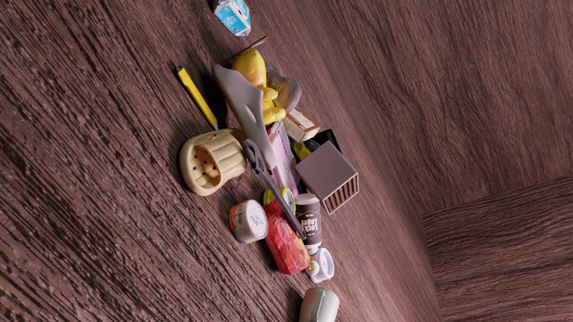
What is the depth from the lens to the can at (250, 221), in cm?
84.9
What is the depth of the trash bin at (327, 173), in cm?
115.2
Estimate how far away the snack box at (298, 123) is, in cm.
119.2
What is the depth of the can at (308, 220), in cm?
105.4
